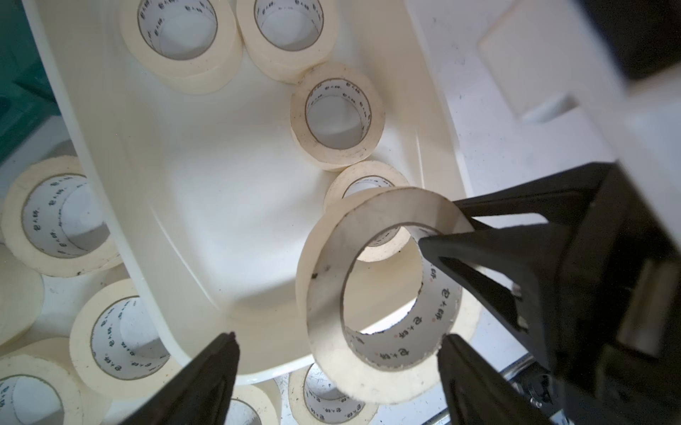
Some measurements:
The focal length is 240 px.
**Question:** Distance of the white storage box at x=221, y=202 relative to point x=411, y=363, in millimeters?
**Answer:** I'd say 260 millimeters.

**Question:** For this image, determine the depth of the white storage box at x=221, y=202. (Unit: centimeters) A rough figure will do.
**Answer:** Estimated at 29 centimeters.

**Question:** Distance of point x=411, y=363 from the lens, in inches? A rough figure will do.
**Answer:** It's roughly 5 inches from the lens.

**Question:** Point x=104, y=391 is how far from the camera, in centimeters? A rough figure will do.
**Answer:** Roughly 24 centimeters from the viewpoint.

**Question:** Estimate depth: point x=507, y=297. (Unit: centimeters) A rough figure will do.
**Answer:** Roughly 12 centimeters from the viewpoint.

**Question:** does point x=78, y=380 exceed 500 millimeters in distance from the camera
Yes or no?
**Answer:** no

